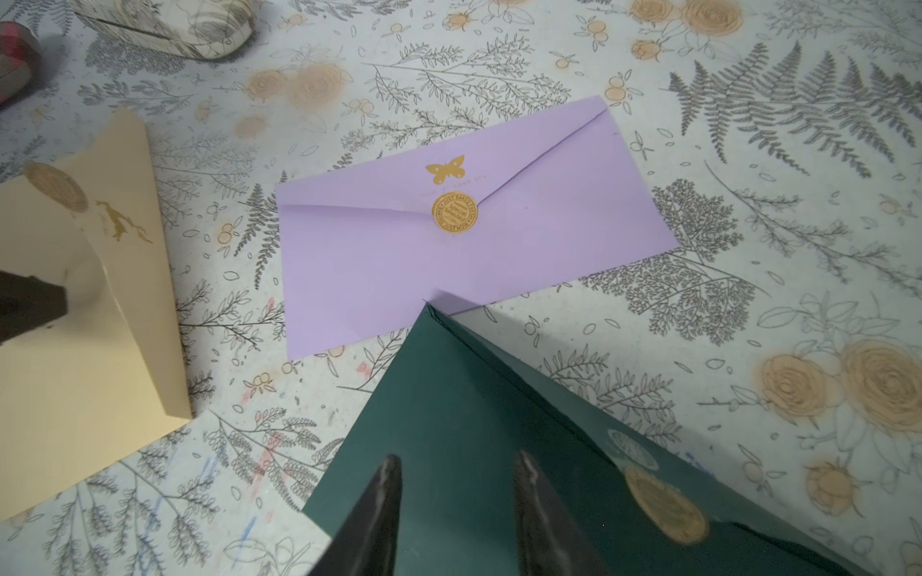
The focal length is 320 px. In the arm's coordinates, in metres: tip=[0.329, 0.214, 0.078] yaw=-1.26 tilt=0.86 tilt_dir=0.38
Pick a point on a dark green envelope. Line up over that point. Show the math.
Dark green envelope: pixel (475, 424)
Where the gripper would land: (469, 458)
Error right in the image ≈ 0.003 m
Error up in the image ≈ 0.014 m
Image right, in the arm's axes = (cos(yaw), sin(yaw)) = (cos(-1.26), sin(-1.26)) = (0.306, -0.952)
Image up, in the arm's axes = (-sin(yaw), cos(yaw)) = (0.952, 0.306)
Move = error right × image right + error up × image up = 0.003 × (0.306, -0.952) + 0.014 × (0.952, 0.306) = (0.014, 0.001) m
Target = tip + move = (0.329, 0.214) + (0.014, 0.001) = (0.343, 0.215) m
Distance to move = √(0.014² + 0.001²) = 0.014 m
Lined up to begin with (within 0.02 m)? 0.014 < 0.02, so yes
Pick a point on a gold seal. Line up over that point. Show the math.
Gold seal: pixel (665, 510)
Where the gripper would land: (469, 458)
Error right in the image ≈ 0.062 m
Error up in the image ≈ -0.010 m
Image right, in the arm's axes = (cos(yaw), sin(yaw)) = (cos(-1.26), sin(-1.26)) = (0.306, -0.952)
Image up, in the arm's axes = (-sin(yaw), cos(yaw)) = (0.952, 0.306)
Move = error right × image right + error up × image up = 0.062 × (0.306, -0.952) + (-0.010) × (0.952, 0.306) = (0.009, -0.062) m
Target = tip + move = (0.329, 0.214) + (0.009, -0.062) = (0.338, 0.152) m
Distance to move = √(0.009² + (-0.062)²) = 0.063 m
Lined up to begin with (within 0.02 m)? 0.063 ≥ 0.02, so no
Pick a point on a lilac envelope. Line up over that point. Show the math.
Lilac envelope: pixel (449, 258)
Where the gripper would land: (469, 458)
Error right in the image ≈ -0.010 m
Error up in the image ≈ 0.096 m
Image right, in the arm's axes = (cos(yaw), sin(yaw)) = (cos(-1.26), sin(-1.26)) = (0.306, -0.952)
Image up, in the arm's axes = (-sin(yaw), cos(yaw)) = (0.952, 0.306)
Move = error right × image right + error up × image up = -0.010 × (0.306, -0.952) + 0.096 × (0.952, 0.306) = (0.088, 0.039) m
Target = tip + move = (0.329, 0.214) + (0.088, 0.039) = (0.417, 0.253) m
Distance to move = √(0.088² + 0.039²) = 0.096 m
Lined up to begin with (within 0.02 m)? 0.096 ≥ 0.02, so no
